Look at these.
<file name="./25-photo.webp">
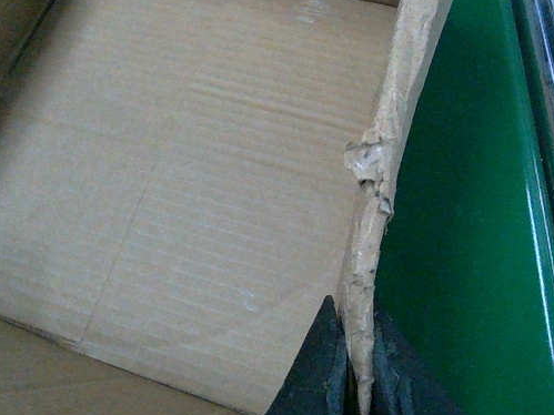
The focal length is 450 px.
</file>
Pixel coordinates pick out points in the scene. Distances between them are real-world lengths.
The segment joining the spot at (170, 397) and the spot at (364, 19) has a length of 29.2 cm.
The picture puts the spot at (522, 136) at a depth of 31.8 cm.
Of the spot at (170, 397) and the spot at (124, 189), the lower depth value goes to the spot at (170, 397).
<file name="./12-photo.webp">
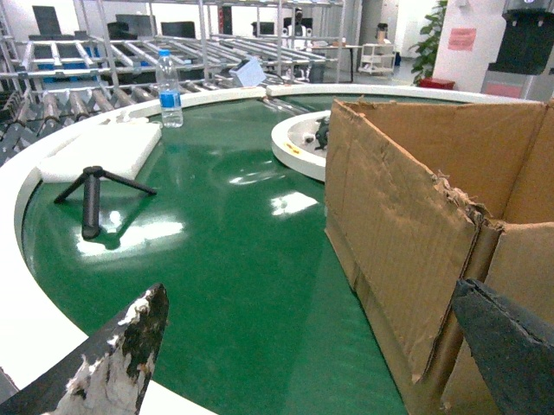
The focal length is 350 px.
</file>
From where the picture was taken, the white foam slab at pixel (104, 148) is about 79.4 cm away.
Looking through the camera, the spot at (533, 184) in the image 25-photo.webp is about 30.5 cm away.
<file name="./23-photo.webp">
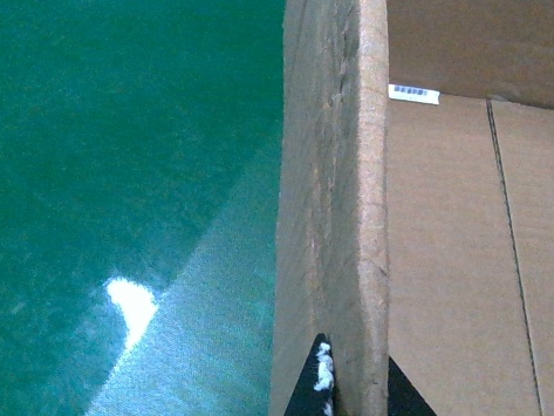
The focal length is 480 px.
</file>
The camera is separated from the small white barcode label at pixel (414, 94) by 34.8 cm.
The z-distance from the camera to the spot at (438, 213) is 30.3 cm.
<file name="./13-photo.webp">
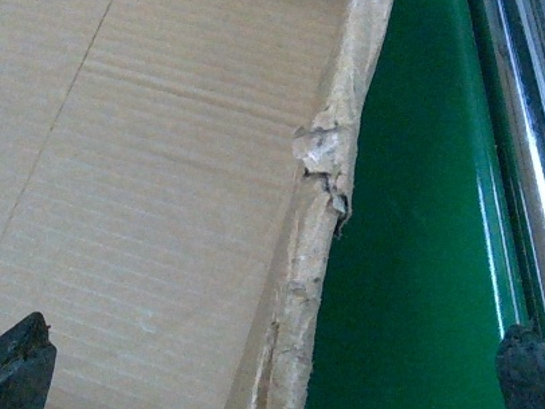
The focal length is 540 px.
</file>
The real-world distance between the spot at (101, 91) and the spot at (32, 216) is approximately 8.5 cm.
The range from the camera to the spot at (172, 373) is 25.9 cm.
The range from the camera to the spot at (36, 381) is 8.9 cm.
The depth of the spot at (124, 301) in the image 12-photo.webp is 41.4 cm.
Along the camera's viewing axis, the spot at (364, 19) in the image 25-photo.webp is 33.4 cm out.
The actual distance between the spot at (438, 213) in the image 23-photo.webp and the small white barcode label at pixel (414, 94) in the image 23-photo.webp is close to 9.7 cm.
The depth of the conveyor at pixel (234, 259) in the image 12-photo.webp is 48.6 cm.
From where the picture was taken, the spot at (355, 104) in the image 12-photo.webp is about 45.4 cm away.
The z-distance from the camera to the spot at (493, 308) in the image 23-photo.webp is 27.3 cm.
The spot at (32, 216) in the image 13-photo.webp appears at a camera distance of 28.3 cm.
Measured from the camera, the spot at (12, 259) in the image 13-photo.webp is 27.4 cm away.
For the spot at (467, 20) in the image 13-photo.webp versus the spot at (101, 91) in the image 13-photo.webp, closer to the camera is the spot at (101, 91) in the image 13-photo.webp.
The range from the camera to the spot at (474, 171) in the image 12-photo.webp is 52.2 cm.
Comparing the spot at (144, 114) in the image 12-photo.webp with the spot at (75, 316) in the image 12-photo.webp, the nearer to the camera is the spot at (75, 316) in the image 12-photo.webp.
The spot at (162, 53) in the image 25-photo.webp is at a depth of 34.1 cm.
